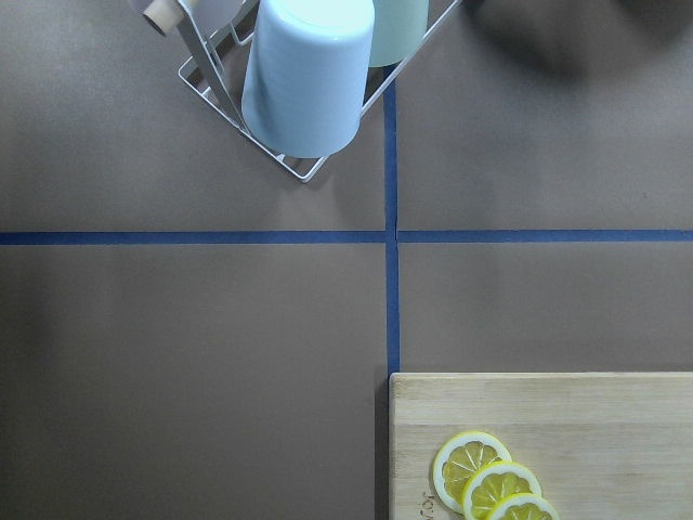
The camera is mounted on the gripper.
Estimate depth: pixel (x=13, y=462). 37.8 cm
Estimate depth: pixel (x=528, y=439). 37.3 cm
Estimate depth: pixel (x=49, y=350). 38.5 cm
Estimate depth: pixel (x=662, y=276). 40.0 cm
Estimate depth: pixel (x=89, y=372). 38.5 cm
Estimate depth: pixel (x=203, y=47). 26.0 cm
